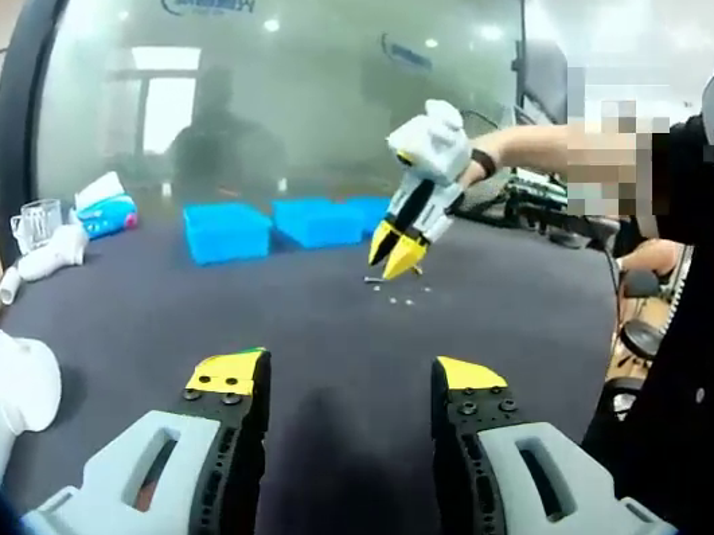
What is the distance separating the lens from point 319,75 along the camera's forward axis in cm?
60.6

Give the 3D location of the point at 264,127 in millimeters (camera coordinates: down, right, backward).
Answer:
(-326, -220, -588)

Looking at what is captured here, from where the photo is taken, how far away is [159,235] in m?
0.423

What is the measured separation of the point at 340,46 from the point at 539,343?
0.796 m

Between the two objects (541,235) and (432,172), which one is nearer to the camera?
(432,172)

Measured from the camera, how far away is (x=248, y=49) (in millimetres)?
478

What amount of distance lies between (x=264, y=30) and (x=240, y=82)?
15.3 cm

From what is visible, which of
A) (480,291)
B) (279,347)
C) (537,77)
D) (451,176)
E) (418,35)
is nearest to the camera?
(279,347)

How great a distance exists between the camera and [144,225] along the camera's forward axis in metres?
0.468

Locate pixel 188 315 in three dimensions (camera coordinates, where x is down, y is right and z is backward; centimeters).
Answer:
(4.8, -15.6, -23.1)

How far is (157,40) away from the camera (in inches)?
13.68

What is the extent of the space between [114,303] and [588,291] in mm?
639

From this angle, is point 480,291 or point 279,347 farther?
point 480,291

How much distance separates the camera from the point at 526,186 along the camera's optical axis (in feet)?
2.423

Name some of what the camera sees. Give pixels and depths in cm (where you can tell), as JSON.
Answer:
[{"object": "blue bins", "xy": [226, 231], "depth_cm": 34.2}, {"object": "clear cup", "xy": [35, 223]}, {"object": "colourful pack", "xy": [109, 214]}]

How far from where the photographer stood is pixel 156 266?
312 mm

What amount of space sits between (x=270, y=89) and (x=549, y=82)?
3.136 ft

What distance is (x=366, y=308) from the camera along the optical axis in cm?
28.8
